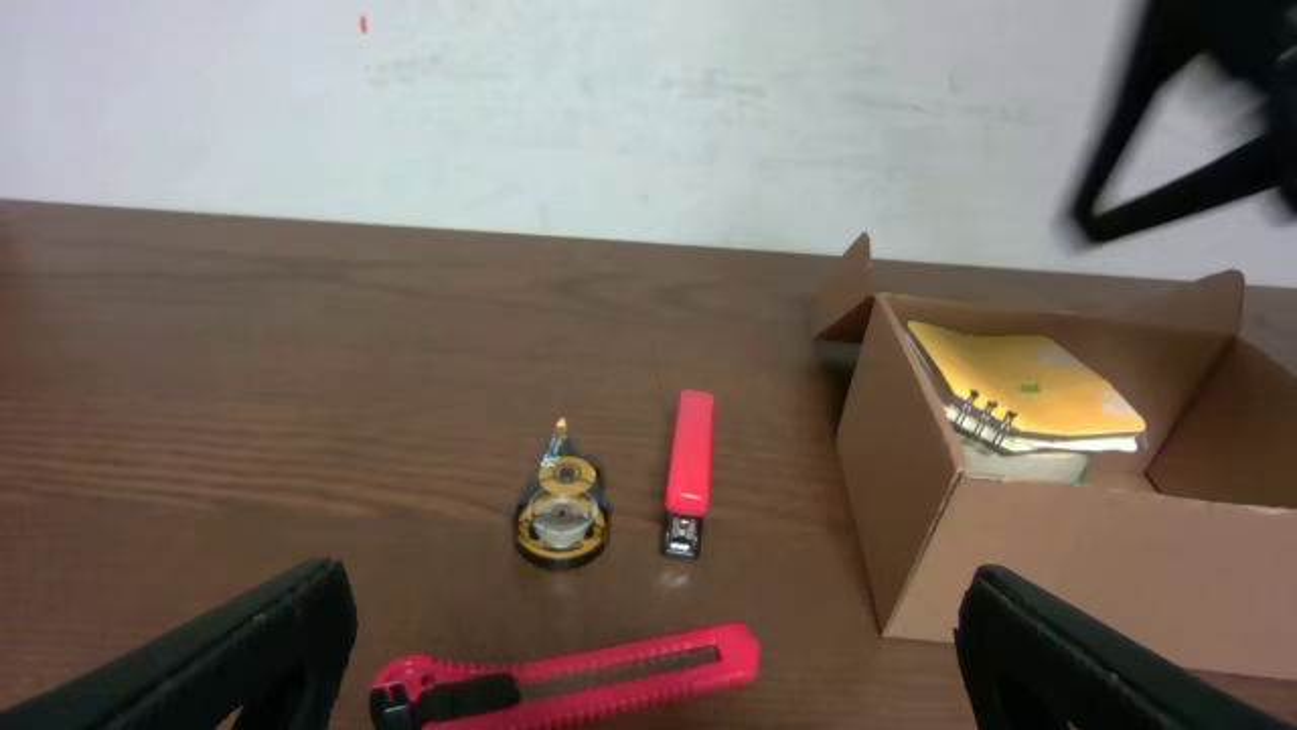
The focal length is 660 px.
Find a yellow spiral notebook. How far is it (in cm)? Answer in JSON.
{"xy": [1028, 402], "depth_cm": 28.1}
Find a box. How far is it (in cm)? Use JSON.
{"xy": [1160, 544], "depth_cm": 23.7}
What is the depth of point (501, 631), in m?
0.27
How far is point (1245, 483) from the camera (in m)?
0.32
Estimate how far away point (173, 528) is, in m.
0.30
